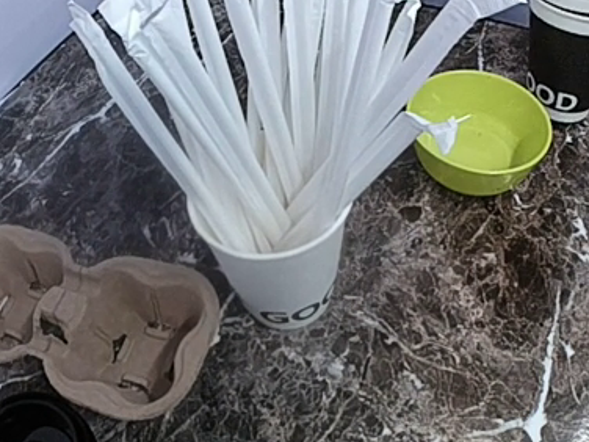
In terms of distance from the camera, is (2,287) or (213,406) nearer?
(213,406)

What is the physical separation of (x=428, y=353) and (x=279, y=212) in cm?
13.6

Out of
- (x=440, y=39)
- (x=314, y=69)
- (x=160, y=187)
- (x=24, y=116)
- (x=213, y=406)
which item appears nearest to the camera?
(x=440, y=39)

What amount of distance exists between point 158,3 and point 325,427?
25.0 cm

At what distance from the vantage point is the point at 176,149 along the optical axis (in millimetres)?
250

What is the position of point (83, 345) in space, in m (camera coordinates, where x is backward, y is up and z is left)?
(-0.325, -0.082, 0.136)

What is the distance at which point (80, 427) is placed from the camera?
29.1 centimetres

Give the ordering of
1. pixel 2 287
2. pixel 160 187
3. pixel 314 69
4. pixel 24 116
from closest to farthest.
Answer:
pixel 314 69, pixel 2 287, pixel 160 187, pixel 24 116

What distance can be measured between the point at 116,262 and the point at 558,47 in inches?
14.65

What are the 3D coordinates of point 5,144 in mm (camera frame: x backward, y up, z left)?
(-494, 79, 296)

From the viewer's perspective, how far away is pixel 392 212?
40.2cm

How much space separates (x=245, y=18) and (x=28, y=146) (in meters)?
0.365

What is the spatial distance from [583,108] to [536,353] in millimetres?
230

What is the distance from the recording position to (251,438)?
30.9 centimetres

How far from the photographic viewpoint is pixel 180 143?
0.261m

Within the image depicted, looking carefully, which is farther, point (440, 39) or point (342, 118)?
point (342, 118)

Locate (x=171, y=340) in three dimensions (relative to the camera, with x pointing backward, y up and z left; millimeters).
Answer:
(-347, -81, 81)

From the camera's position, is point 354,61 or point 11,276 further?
point 11,276

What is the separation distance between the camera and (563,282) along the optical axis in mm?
352

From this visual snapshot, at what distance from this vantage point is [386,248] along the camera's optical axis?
384mm

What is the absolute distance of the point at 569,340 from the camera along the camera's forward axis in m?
0.325

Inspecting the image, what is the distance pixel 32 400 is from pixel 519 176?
0.363 m

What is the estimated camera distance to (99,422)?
31.9 cm
